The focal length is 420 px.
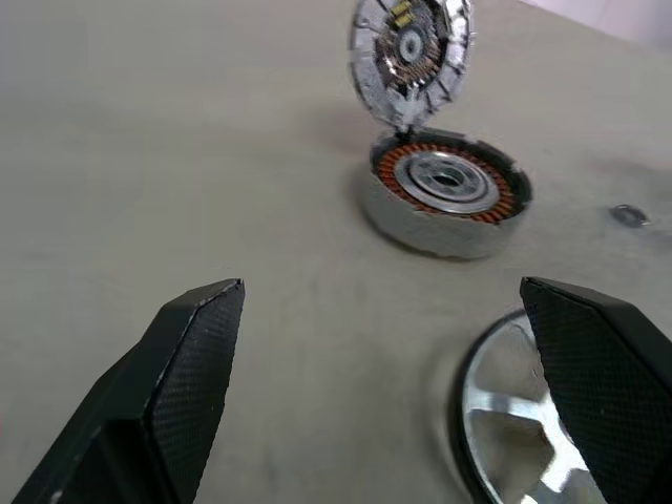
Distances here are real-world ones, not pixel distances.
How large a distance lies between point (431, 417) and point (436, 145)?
17.2 cm

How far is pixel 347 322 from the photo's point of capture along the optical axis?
177mm

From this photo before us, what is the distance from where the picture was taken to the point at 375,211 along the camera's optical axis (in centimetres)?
21.6

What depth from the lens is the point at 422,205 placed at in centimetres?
21.3

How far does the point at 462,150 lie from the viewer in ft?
0.857

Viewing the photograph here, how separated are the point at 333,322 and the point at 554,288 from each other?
0.102 meters

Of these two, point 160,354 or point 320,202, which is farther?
point 320,202

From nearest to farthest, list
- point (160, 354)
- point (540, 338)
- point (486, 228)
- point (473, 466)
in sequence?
point (160, 354) < point (540, 338) < point (473, 466) < point (486, 228)

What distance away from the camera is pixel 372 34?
0.722ft

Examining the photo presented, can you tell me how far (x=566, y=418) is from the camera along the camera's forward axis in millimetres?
83

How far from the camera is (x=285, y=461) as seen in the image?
0.129 metres

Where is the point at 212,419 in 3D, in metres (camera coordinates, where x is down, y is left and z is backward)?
(0.032, 0.025, -0.080)

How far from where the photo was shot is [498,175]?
244 millimetres

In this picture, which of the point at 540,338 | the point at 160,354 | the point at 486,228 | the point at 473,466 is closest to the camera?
the point at 160,354

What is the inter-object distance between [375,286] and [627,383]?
0.435ft

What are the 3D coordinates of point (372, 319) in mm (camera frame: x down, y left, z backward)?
(28, -15, -180)

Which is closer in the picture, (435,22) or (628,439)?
(628,439)

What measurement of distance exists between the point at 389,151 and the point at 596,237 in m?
0.143

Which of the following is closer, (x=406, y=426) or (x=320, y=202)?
(x=406, y=426)

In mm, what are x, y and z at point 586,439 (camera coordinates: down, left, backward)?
(34, -47, -76)

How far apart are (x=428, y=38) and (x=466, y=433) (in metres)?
0.210

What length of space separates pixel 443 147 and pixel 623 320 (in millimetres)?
205

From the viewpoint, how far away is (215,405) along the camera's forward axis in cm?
8.2
